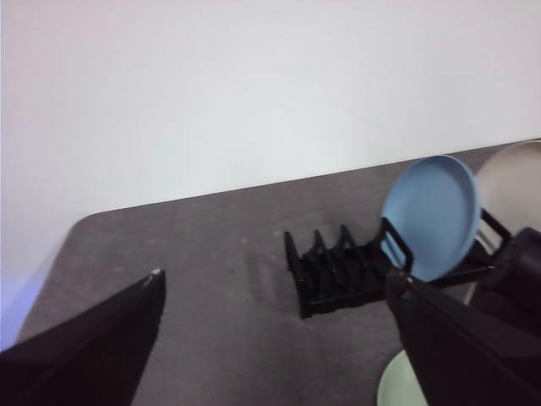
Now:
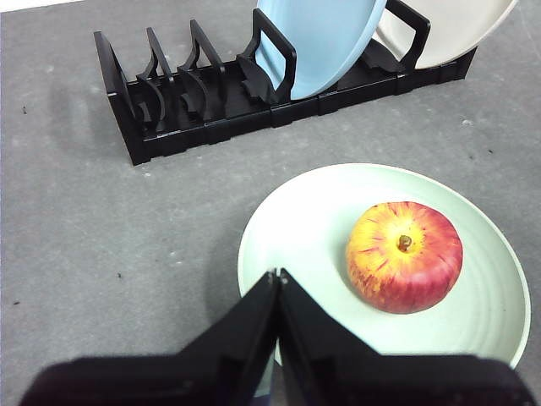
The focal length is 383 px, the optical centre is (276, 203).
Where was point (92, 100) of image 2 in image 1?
[272, 266]
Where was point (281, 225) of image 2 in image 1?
[403, 379]
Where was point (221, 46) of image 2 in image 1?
[354, 228]
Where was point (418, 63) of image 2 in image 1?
hidden
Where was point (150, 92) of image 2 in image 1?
[313, 268]
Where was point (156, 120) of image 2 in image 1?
[317, 289]
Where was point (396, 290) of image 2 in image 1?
out of view
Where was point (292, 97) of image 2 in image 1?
hidden
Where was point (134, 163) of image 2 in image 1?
[302, 317]
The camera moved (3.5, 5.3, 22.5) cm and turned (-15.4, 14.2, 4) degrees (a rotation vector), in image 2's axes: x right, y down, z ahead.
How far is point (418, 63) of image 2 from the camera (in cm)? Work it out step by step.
In image 1: hidden, so can't triangulate
Depth ≈ 43.9 cm
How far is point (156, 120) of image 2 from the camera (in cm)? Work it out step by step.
In image 1: (317, 289)
Lens distortion: small
Without the rotation = (317, 289) rotated by (15.4, -14.2, -4) degrees = (223, 185)
Parallax in x = 223 - 156 = 67 px
Pixels from centre = 223 - 276 = -53 px
Depth = (focal length · move right - pixels from centre · move ahead) / parallax = (383 · 3.5 - (-53) · 22.5) / 67 = (1340.5 - (-1192.5)) / 67 = 2533 / 67 = 37.8 cm
